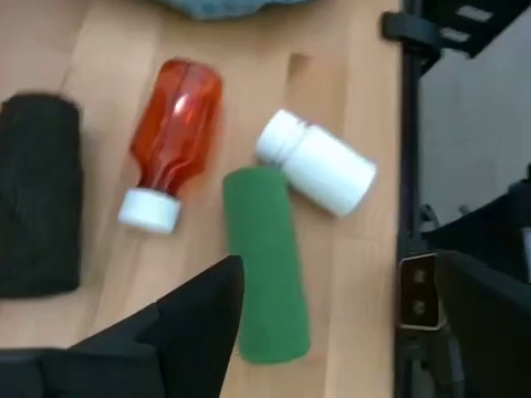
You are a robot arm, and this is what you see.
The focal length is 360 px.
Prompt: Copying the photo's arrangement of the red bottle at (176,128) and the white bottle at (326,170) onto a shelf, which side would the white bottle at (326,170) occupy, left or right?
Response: right

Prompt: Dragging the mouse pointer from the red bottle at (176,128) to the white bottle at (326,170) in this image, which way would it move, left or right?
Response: right

